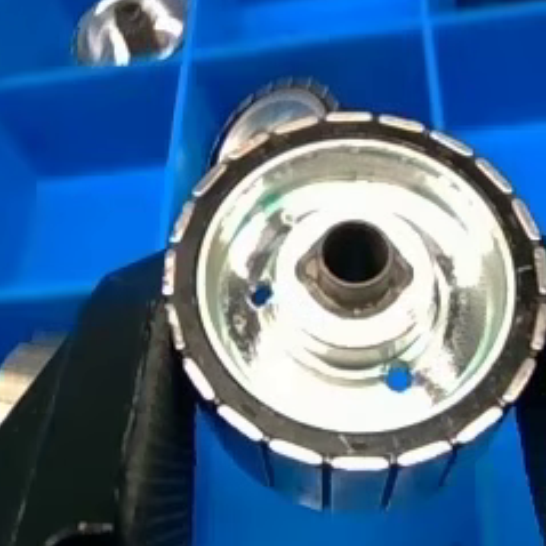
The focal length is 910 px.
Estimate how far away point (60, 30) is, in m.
0.241
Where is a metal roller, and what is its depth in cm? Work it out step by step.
Pixel: (359, 270)
Edges: (216, 165), (486, 434)
Span in the image = sqrt((486 - 216)**2 + (434 - 165)**2) = 381 px
True span ~ 3.8 cm
Distance = focal length * true span / span in the image = 910 * 3.8 / 381 = 9.1 cm
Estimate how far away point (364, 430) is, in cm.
8.2
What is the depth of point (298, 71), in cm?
18.7
